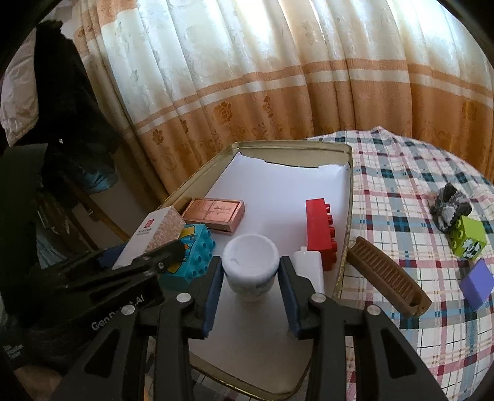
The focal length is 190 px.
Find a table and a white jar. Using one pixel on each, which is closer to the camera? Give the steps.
Table: pixel (398, 191), depth ≈ 19.8 cm
White jar: pixel (251, 267), depth ≈ 10.0 cm
Depths: 10.0 < 19.8
Closer to the camera: white jar
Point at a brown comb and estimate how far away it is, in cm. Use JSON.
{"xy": [387, 276], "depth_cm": 12.0}
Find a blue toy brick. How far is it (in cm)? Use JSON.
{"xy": [190, 253], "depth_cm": 15.8}
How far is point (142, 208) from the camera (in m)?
1.249
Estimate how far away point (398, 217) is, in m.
0.172
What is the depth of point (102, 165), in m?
0.601
